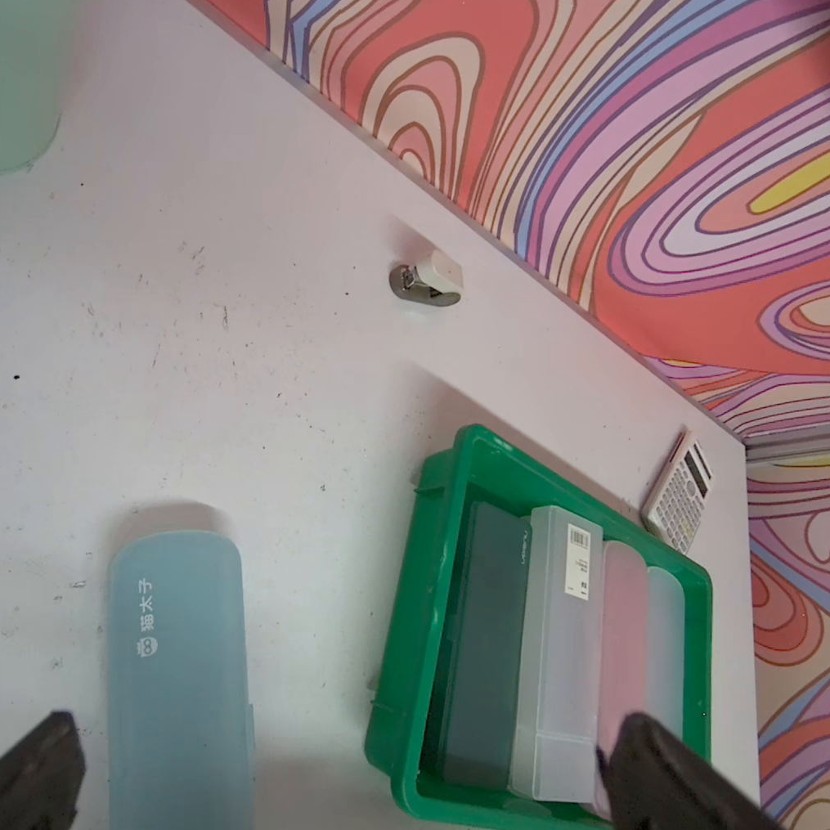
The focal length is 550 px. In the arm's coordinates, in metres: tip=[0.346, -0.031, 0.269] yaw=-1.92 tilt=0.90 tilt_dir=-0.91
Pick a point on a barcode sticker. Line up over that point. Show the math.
Barcode sticker: pixel (578, 556)
Spot straight below the gripper: (83, 637)
Gap right in the picture ≈ 0.392 m
Gap up in the picture ≈ 0.050 m
Picture right, in the arm's axes = (cos(yaw), sin(yaw)) = (cos(-1.92), sin(-1.92)) = (-0.342, -0.940)
Picture up, in the arm's axes = (-sin(yaw), cos(yaw)) = (0.940, -0.342)
Move = gap right × picture right + gap up × picture up = 0.392 × (-0.342, -0.940) + 0.050 × (0.940, -0.342) = (-0.087, -0.386) m
New position = tip + move = (0.346, -0.031) + (-0.087, -0.386) = (0.259, -0.417) m
Distance to move = √((-0.087)² + (-0.386)²) = 0.396 m
Already lined up (within 0.02 m)? 0.396 ≥ 0.02, so no
